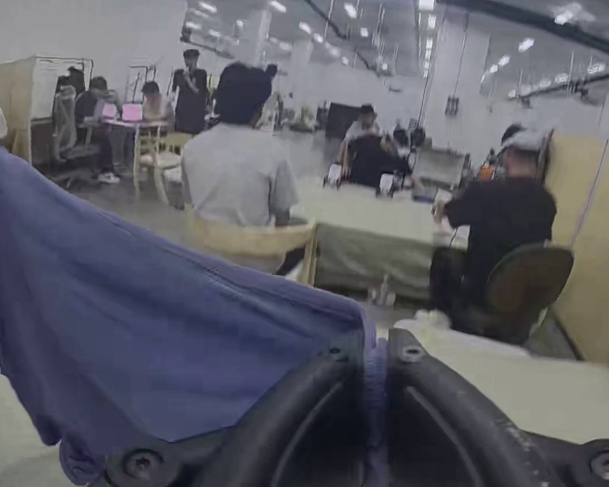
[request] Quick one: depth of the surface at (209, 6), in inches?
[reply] 253.4 inches
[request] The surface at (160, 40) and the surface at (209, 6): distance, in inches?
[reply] 95.8 inches
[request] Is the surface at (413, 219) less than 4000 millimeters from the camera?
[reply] yes
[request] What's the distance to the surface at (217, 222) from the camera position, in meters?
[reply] 1.143 meters
